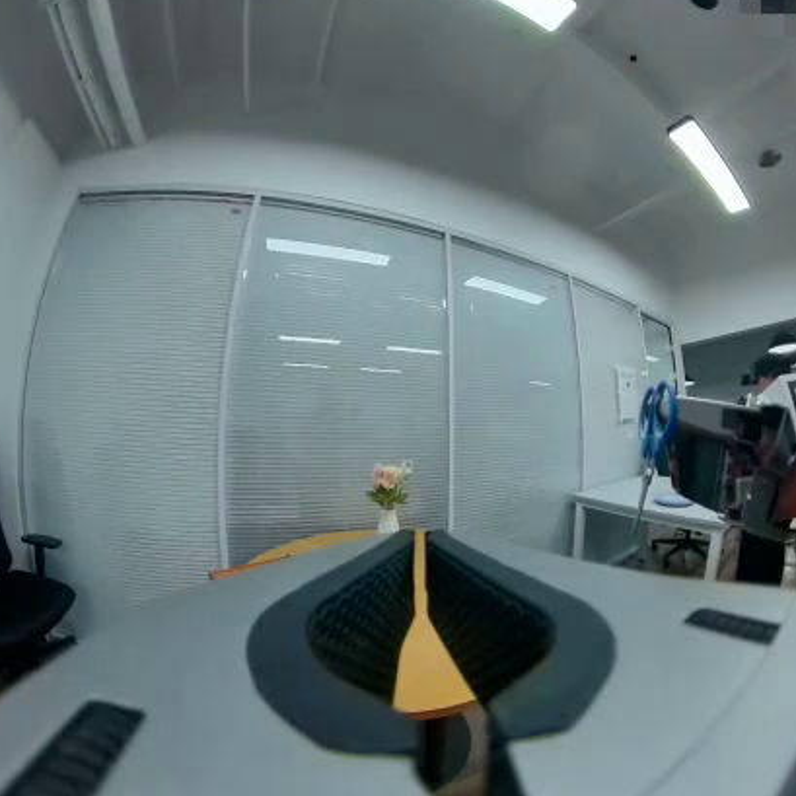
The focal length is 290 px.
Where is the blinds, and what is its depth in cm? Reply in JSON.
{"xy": [329, 401], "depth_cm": 133.7}
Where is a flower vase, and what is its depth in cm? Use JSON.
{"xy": [392, 487], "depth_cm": 87.9}
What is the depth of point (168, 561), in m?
0.988
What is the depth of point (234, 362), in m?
1.201
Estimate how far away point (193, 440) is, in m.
1.106
